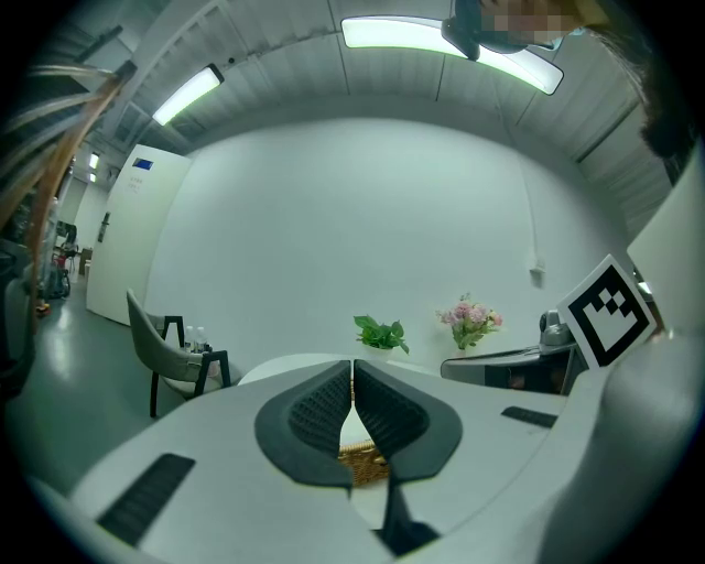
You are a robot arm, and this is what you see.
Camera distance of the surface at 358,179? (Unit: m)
about 0.856 meters

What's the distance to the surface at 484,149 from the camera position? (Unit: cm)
about 75.6 centimeters

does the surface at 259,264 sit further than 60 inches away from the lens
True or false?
false

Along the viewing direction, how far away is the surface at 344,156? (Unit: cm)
about 89.9 centimeters

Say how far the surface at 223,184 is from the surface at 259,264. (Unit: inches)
about 35.7 inches

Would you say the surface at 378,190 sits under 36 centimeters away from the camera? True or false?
false

